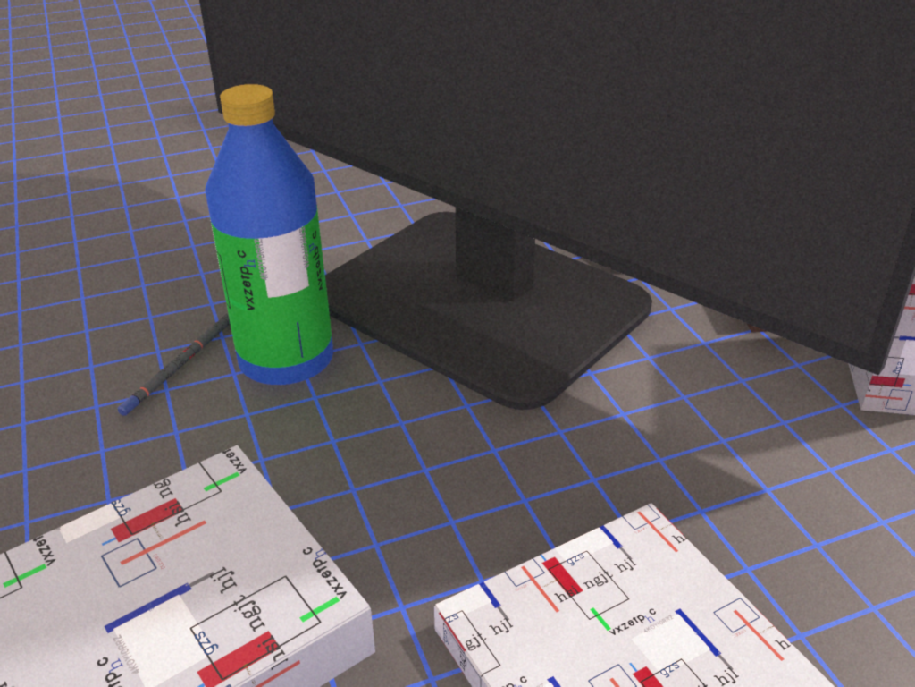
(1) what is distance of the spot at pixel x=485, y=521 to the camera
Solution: roughly 544 millimetres
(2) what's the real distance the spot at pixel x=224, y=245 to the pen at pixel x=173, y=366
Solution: roughly 112 millimetres
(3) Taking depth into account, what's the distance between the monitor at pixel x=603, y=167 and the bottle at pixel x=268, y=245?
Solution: roughly 210 millimetres
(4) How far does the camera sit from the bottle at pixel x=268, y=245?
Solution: roughly 578 millimetres
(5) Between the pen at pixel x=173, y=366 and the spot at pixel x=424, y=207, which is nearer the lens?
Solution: the pen at pixel x=173, y=366
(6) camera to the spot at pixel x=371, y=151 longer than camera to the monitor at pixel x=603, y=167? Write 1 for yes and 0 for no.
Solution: 1
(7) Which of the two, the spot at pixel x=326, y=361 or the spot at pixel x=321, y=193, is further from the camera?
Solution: the spot at pixel x=321, y=193
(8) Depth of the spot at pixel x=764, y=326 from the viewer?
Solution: roughly 556 millimetres
